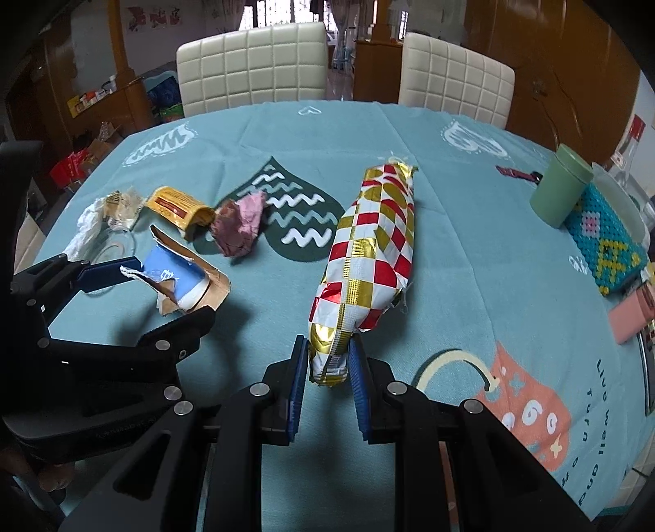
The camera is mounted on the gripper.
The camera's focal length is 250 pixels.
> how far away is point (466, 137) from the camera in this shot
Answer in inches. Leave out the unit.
14.7
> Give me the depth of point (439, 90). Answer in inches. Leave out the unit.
20.0
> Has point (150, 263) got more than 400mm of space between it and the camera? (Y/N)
N
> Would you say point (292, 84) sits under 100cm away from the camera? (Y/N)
Y
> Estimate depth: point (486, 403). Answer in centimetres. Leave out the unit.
13.7
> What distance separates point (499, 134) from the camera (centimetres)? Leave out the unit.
41.6
